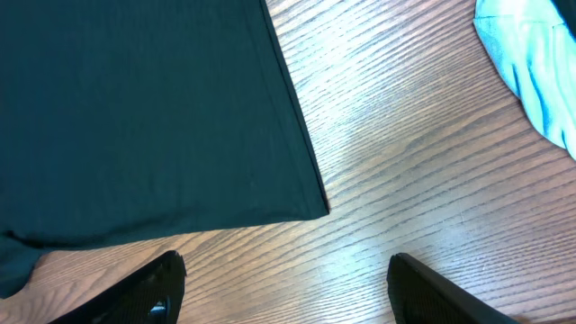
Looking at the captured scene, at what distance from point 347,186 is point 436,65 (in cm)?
12.7

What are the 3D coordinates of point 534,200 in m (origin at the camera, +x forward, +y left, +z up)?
(0.237, -0.204, -0.032)

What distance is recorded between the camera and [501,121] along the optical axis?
23.1 centimetres

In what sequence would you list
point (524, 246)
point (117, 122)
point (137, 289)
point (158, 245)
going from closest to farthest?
point (137, 289) < point (524, 246) < point (117, 122) < point (158, 245)

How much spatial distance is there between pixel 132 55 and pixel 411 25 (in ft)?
0.910

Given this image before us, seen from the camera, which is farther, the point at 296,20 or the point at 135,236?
the point at 135,236

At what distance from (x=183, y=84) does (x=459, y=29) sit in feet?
0.837

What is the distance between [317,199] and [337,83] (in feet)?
0.365

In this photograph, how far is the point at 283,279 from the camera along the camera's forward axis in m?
0.319

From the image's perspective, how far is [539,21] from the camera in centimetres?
20.0

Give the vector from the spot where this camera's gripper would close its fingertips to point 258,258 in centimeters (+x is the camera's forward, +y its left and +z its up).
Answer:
(22.8, 2.9, -7.4)

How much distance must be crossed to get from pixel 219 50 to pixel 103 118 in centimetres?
17.0

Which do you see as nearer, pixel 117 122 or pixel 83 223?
pixel 117 122

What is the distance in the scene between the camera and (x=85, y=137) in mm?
354

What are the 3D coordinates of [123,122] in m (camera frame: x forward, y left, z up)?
(0.334, 0.186, 0.044)

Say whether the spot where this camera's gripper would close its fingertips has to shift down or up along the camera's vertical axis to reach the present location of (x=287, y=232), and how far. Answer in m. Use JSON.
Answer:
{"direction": "down", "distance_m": 0.040}

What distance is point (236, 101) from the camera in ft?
0.951

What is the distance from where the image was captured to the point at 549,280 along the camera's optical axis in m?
0.246

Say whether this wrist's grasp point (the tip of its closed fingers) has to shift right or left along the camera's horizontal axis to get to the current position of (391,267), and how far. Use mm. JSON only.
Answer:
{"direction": "right", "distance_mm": 34}

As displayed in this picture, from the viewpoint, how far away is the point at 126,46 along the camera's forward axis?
311mm

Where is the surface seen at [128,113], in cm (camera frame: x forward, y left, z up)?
(32.9, 17.8, 5.3)

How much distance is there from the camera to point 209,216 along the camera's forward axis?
327 millimetres

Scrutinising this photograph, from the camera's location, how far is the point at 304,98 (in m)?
0.271

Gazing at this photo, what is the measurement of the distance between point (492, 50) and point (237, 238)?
288 millimetres

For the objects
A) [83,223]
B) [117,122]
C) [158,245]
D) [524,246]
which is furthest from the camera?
[83,223]

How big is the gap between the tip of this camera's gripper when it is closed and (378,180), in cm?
19.4

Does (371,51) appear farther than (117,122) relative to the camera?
No
